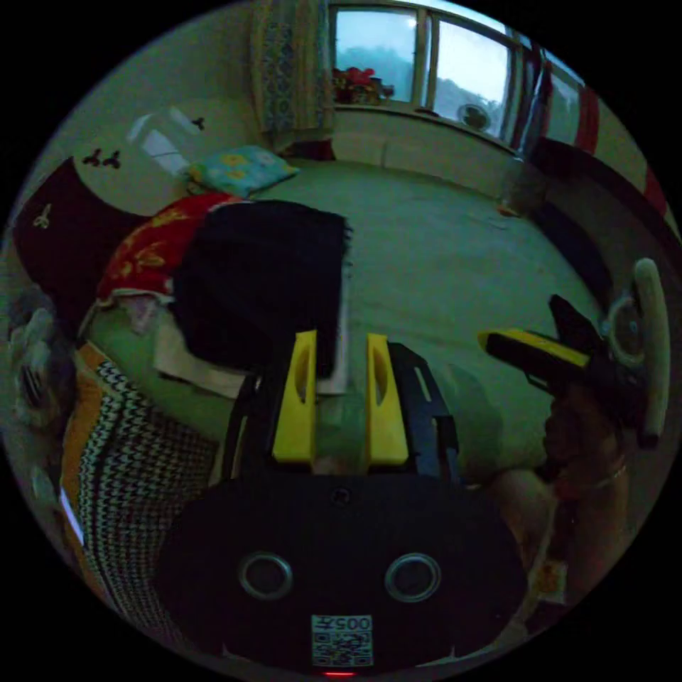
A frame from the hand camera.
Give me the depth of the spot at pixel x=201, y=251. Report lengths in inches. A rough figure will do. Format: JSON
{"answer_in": 12}

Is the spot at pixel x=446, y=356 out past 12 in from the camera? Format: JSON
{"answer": true}

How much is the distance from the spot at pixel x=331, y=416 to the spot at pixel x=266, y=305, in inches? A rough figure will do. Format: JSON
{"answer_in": 9}

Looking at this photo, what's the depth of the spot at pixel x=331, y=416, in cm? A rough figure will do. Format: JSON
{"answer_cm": 37}

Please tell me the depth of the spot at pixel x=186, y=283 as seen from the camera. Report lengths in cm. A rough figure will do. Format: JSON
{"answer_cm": 28}

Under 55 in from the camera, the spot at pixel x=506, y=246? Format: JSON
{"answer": true}

